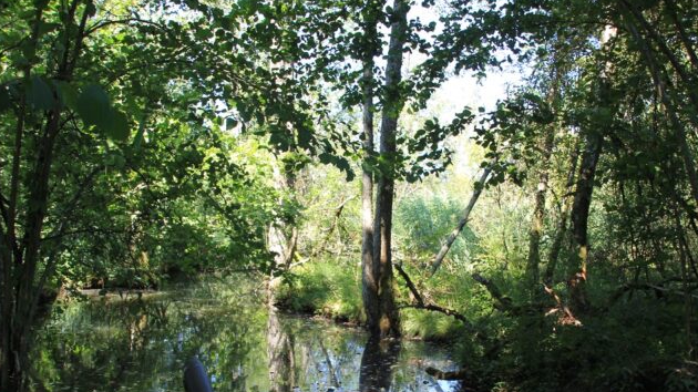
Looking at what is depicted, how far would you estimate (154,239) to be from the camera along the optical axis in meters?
6.11

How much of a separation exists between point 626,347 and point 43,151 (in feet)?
19.6

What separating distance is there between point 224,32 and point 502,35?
2.85m

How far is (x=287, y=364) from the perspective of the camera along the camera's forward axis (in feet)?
35.2

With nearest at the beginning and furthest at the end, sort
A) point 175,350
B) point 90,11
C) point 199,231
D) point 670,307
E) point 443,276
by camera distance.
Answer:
point 90,11
point 199,231
point 670,307
point 175,350
point 443,276

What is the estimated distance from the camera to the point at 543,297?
891cm

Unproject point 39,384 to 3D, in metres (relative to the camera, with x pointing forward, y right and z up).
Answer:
(8.71, -4.20, -2.56)

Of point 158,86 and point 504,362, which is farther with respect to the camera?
point 504,362

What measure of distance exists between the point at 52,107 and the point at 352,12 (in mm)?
5574

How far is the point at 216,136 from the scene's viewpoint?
596cm

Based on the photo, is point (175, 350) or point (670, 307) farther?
point (175, 350)

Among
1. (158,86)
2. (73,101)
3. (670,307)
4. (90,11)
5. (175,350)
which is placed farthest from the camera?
(175,350)

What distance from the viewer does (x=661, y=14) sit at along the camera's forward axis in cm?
554

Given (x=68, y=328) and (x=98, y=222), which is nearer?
(x=98, y=222)

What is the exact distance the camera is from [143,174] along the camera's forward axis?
18.8 ft

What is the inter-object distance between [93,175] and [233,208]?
1229 millimetres

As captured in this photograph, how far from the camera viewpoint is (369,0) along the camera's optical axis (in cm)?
603

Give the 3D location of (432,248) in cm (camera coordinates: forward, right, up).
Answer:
(1623, 213, -134)

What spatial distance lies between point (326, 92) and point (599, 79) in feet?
11.7

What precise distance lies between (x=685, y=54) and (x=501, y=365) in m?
4.58

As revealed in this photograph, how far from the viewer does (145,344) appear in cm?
1203

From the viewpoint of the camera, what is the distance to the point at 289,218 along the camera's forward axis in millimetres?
6522

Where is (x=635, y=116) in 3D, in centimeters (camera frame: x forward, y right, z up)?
(752, 339, 94)
